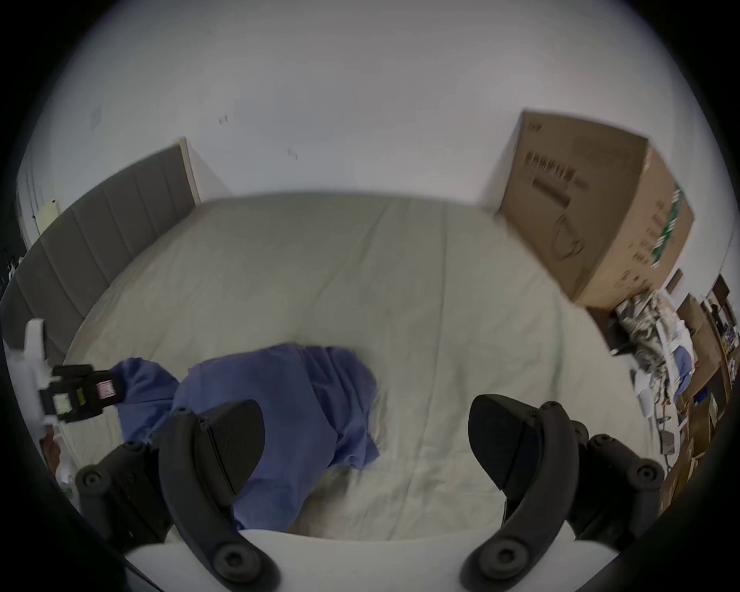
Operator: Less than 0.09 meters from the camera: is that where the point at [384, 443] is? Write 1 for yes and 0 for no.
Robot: 0
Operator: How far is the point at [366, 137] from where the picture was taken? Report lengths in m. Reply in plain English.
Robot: The picture puts the point at [366, 137] at a depth of 0.704 meters.
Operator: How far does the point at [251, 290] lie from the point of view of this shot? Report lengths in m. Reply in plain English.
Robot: The camera is separated from the point at [251, 290] by 0.379 meters.
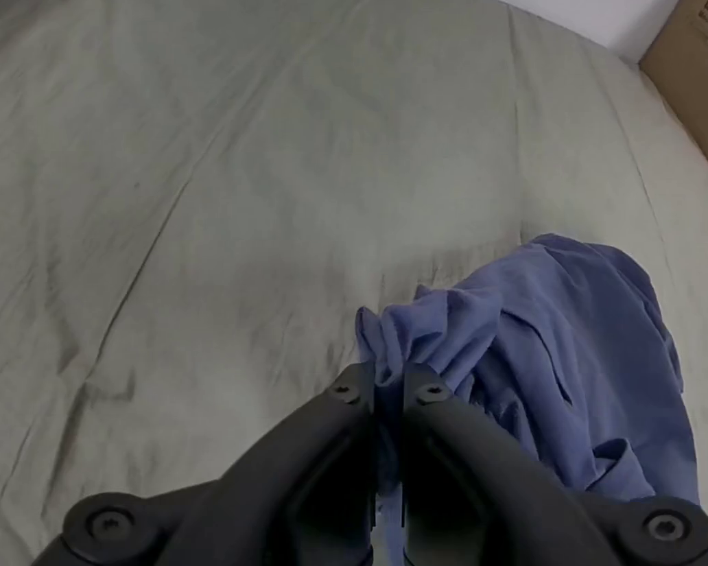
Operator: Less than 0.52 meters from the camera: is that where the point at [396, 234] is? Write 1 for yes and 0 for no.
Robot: 1
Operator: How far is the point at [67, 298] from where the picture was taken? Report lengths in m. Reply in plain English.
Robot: The picture puts the point at [67, 298] at a depth of 0.212 meters.
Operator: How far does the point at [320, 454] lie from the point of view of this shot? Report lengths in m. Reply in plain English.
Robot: The camera is separated from the point at [320, 454] by 0.075 meters.
